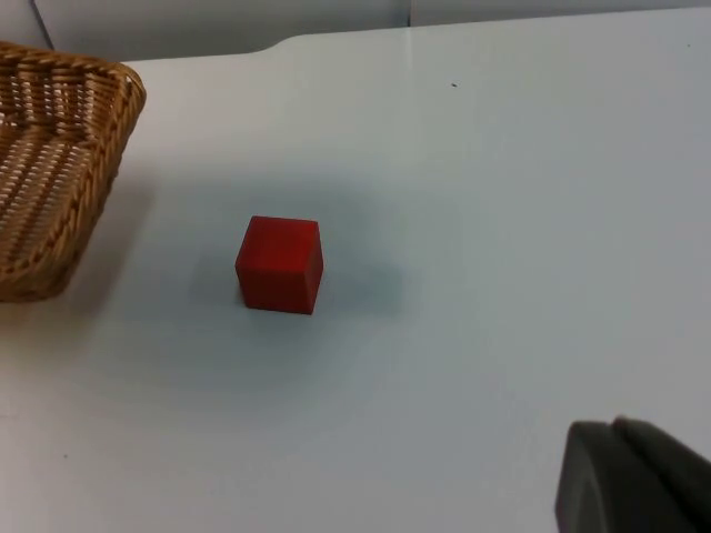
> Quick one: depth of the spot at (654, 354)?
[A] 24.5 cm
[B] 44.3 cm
B
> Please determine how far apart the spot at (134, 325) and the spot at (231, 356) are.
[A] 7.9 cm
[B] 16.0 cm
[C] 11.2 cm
A
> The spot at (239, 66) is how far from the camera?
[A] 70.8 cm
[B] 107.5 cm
A
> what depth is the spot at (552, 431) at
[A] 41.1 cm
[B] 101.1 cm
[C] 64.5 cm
A
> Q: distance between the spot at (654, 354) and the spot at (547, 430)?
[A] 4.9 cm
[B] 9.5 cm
B
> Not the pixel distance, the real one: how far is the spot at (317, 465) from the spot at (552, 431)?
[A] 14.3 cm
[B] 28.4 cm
A
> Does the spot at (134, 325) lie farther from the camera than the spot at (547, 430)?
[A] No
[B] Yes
B
